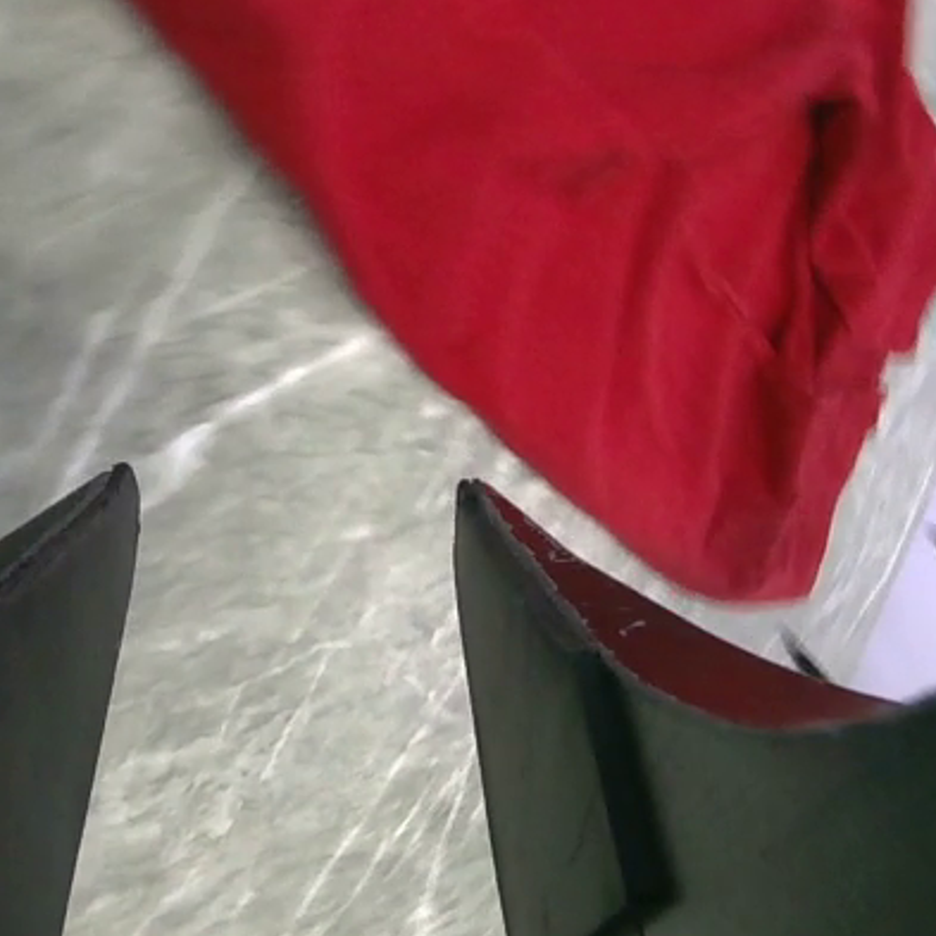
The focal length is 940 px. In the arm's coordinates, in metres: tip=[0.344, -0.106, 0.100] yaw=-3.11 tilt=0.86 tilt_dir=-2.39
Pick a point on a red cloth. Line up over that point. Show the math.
Red cloth: pixel (568, 60)
Spot straight below the gripper: (57, 361)
Error right in the image ≈ 0.149 m
Error up in the image ≈ 0.064 m
Image right, in the arm's axes = (cos(yaw), sin(yaw)) = (cos(-3.11), sin(-3.11)) = (-1.000, -0.032)
Image up, in the arm's axes = (-sin(yaw), cos(yaw)) = (0.032, -1.000)
Move = error right × image right + error up × image up = 0.149 × (-1.000, -0.032) + 0.064 × (0.032, -1.000) = (-0.147, -0.069) m
Goal = tip + move = (0.344, -0.106) + (-0.147, -0.069) = (0.197, -0.175) m
Distance to move = √((-0.147)² + (-0.069)²) = 0.162 m
Lined up already (within 0.02 m)? 0.162 ≥ 0.02, so no
